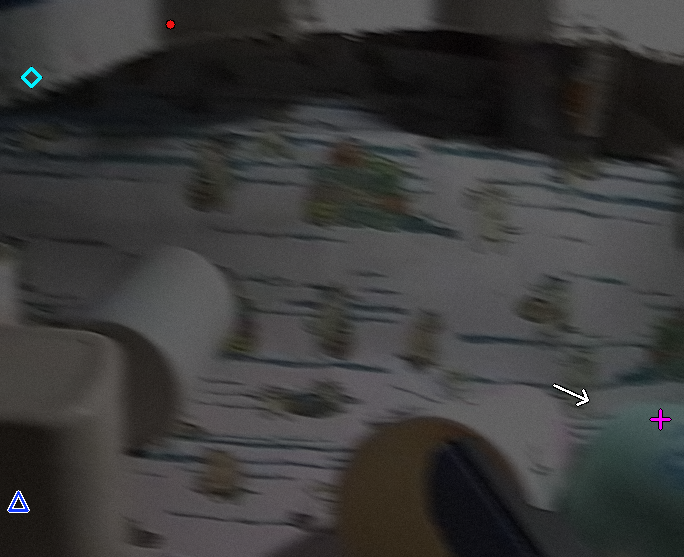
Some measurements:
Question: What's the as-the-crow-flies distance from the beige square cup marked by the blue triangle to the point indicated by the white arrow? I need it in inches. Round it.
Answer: 16 inches

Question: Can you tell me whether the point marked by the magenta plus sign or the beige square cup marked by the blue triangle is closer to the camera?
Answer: The beige square cup marked by the blue triangle

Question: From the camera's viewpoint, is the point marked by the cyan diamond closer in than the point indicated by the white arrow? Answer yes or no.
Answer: Yes

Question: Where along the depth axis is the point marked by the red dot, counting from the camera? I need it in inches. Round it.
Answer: 14 inches

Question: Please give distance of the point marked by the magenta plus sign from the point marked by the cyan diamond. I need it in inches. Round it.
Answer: 13 inches

